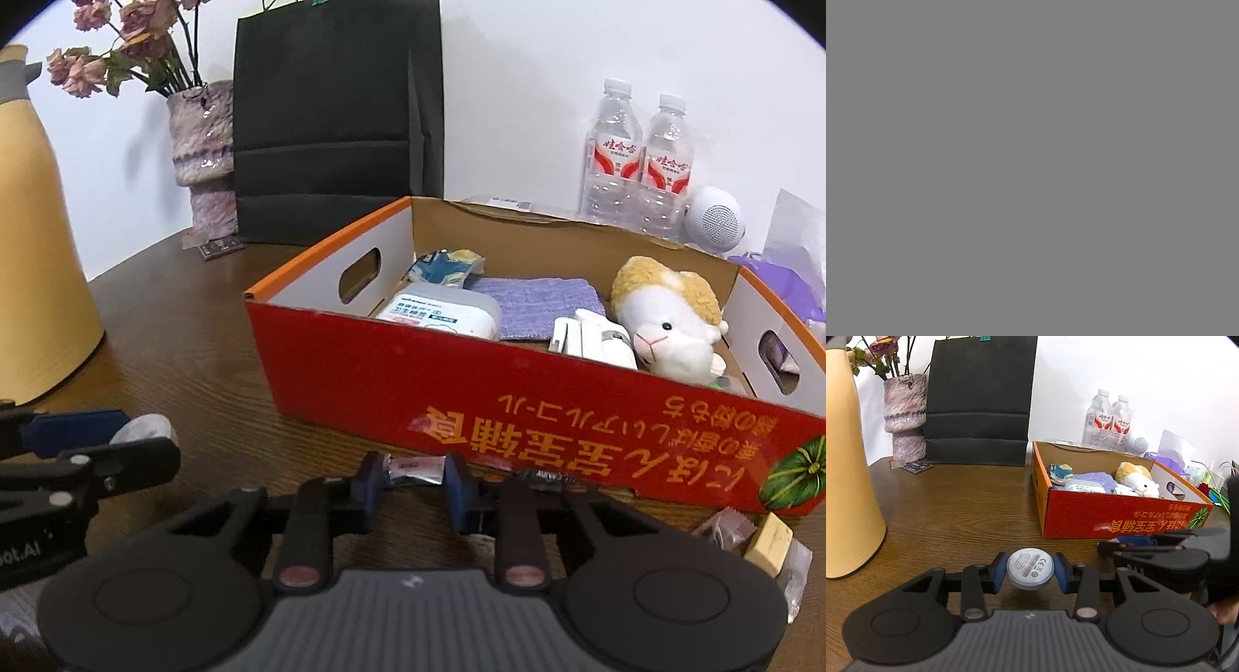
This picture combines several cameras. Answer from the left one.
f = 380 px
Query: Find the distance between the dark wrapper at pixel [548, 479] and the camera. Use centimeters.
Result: Looks like 15.4 cm.
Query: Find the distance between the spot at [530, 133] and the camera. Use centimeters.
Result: Looks like 38.4 cm.
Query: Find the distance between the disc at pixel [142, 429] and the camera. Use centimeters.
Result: Looks like 13.2 cm.
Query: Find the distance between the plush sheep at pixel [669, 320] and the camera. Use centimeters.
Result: Looks like 20.0 cm.
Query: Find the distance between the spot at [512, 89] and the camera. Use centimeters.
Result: Looks like 35.6 cm.
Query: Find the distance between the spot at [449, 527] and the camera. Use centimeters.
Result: Looks like 14.6 cm.
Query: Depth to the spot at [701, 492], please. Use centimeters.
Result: Maybe 13.6 cm.
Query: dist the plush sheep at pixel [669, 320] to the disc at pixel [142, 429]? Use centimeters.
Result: About 28.8 cm, straight-line.
